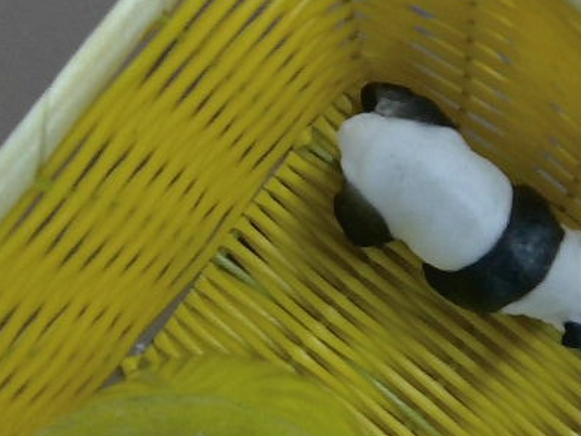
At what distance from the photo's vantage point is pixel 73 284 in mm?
180

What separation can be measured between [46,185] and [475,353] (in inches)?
4.97

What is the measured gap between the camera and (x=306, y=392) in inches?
7.45

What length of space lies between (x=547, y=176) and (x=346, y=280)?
0.06 meters

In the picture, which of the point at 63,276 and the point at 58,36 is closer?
the point at 63,276

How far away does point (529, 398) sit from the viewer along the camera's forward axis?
0.644ft

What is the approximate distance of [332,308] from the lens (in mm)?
204

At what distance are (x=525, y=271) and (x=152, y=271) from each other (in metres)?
0.10

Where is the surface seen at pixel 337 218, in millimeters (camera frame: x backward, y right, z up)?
(-195, 13, 0)

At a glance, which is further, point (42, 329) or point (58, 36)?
point (58, 36)

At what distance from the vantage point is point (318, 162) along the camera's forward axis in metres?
0.21

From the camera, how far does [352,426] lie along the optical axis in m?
0.20

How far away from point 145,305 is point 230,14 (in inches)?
3.48

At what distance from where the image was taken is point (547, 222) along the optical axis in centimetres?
16.1

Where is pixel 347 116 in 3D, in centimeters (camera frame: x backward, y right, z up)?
(-20.7, 1.7, 3.1)

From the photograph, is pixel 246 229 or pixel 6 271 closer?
pixel 6 271

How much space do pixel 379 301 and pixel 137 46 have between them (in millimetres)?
98

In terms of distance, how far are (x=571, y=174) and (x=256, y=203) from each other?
90 mm

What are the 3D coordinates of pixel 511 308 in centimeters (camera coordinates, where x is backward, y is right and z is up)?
(-16.6, 5.4, -2.2)

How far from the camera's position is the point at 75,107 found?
0.15m

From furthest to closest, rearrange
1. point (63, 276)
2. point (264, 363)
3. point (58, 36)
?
point (58, 36)
point (264, 363)
point (63, 276)

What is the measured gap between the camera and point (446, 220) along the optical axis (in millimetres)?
159

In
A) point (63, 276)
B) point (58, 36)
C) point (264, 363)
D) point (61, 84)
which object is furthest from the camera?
point (58, 36)
